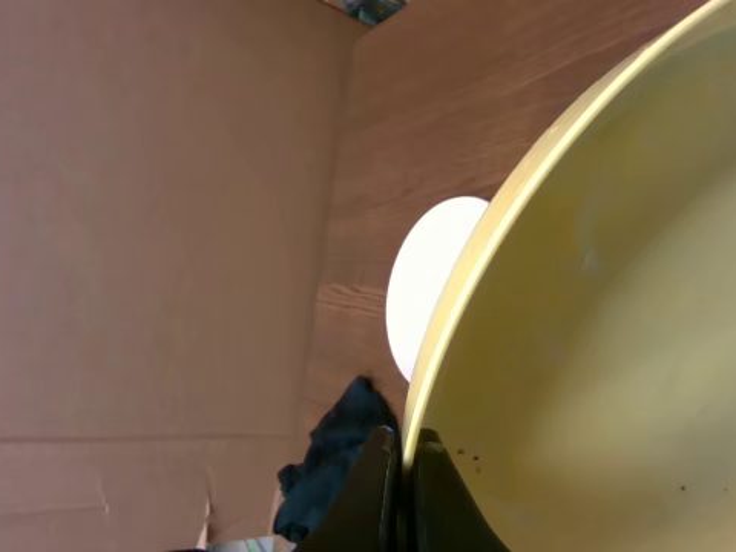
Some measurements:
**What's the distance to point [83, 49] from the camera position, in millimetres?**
Depth: 595 millimetres.

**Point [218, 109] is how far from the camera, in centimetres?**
The camera is 67.0 centimetres from point [218, 109].

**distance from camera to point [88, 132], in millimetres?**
Around 601 millimetres.

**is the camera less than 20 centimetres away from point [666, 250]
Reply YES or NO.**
YES

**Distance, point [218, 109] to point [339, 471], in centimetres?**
Straight line: 47.9 centimetres.

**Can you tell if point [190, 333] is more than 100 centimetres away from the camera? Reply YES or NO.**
NO

